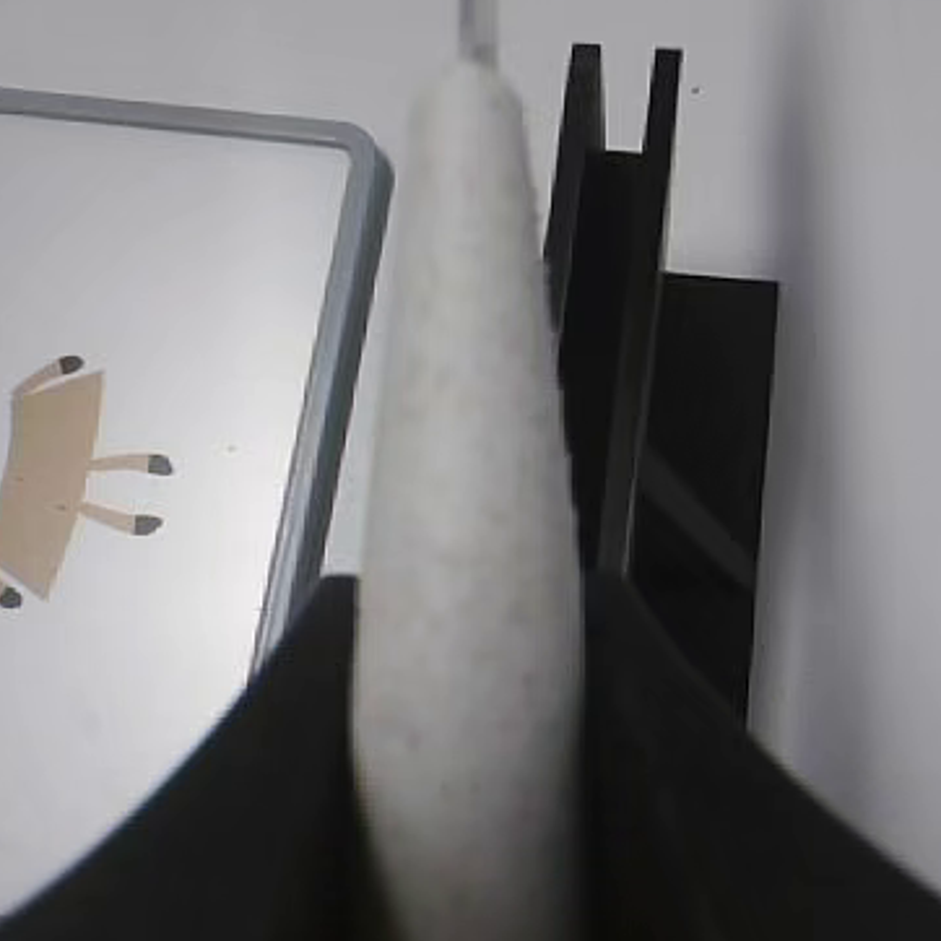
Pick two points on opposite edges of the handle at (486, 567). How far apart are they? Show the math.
Real size ~ 1.6 cm
Edge pixels: (361, 566), (577, 569)
Size in the image = sqrt((577 - 361)**2 + (569 - 566)**2) = 216 px
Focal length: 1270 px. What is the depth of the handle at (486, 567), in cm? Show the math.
Depth = focal length * real size / size in the image = 1270 * 1.6 / 216 = 9.4 cm
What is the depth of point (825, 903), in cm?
6.9
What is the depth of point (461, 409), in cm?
10.0
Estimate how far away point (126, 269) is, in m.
0.346
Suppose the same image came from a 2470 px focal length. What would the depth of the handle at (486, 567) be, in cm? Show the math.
Depth = focal length * real size / size in the image = 2470 * 1.6 / 216 = 18.3 cm
